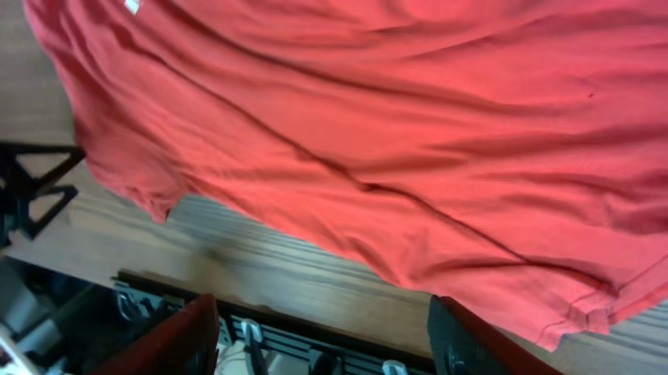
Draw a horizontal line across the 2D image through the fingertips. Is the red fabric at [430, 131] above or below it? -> above
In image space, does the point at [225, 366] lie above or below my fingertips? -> below
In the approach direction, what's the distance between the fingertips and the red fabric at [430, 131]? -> 0.194 m
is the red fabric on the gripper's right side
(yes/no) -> yes
